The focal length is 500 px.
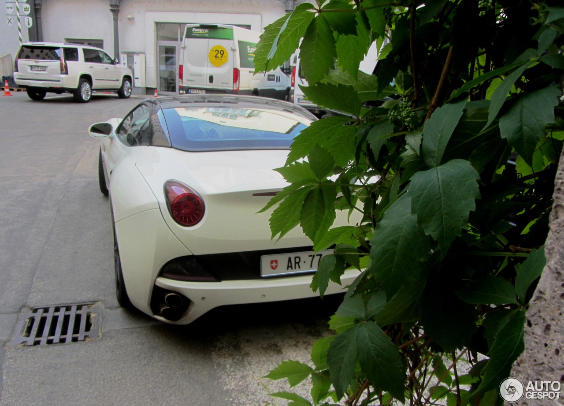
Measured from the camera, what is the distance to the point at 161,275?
2.94m

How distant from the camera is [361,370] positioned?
99 centimetres

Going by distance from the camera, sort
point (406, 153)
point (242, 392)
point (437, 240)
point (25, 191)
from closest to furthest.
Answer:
1. point (437, 240)
2. point (406, 153)
3. point (242, 392)
4. point (25, 191)

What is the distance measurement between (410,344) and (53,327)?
9.89 ft

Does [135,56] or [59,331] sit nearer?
[59,331]

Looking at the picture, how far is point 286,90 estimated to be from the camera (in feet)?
57.8

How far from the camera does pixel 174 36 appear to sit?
23.3 meters

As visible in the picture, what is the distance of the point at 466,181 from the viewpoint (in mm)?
630

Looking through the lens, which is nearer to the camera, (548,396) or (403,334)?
(548,396)

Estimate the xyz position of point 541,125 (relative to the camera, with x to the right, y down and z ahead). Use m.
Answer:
(0.32, -0.10, 0.62)

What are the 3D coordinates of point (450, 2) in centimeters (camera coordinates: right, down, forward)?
(29, -34, 85)

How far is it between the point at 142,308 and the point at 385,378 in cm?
257

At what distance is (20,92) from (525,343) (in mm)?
24186

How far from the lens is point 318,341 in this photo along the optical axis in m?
1.27

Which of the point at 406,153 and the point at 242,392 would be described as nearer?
the point at 406,153

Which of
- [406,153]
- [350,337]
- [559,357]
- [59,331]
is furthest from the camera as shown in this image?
[59,331]

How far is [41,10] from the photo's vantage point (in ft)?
75.8

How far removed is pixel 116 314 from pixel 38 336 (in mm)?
512

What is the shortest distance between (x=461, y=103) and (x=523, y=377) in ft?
1.20

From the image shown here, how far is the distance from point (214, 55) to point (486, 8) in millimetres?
15626

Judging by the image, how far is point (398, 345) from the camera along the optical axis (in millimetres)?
1031

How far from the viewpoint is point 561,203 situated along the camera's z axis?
533mm

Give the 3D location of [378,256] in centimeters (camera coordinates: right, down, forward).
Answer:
(14, 8, 70)
